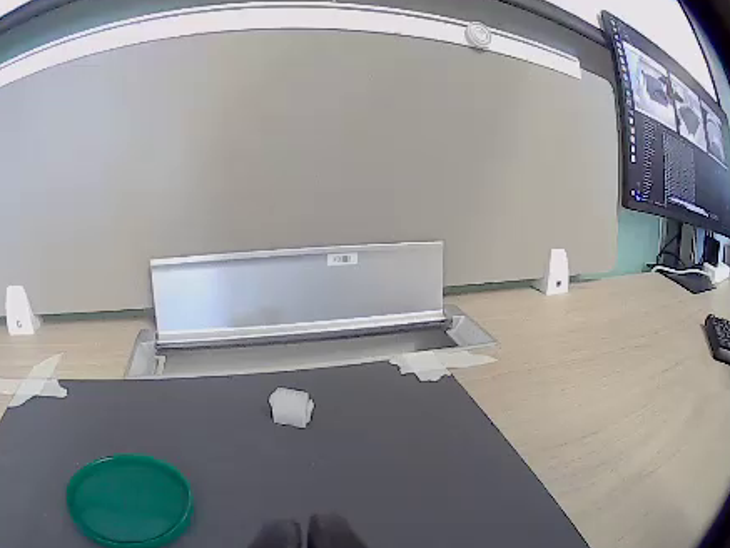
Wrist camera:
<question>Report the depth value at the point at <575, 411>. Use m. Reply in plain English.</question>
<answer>The point at <575, 411> has a depth from the camera of 0.320 m.</answer>
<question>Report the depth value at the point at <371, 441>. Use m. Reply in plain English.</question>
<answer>The point at <371, 441> has a depth from the camera of 0.298 m.</answer>
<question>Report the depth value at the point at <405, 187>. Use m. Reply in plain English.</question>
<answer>The point at <405, 187> has a depth from the camera of 0.500 m.</answer>
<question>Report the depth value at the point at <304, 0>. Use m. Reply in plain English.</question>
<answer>The point at <304, 0> has a depth from the camera of 0.420 m.</answer>
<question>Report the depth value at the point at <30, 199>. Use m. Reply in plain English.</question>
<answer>The point at <30, 199> has a depth from the camera of 0.388 m.</answer>
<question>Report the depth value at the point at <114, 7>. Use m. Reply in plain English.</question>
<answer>The point at <114, 7> has a depth from the camera of 0.362 m.</answer>
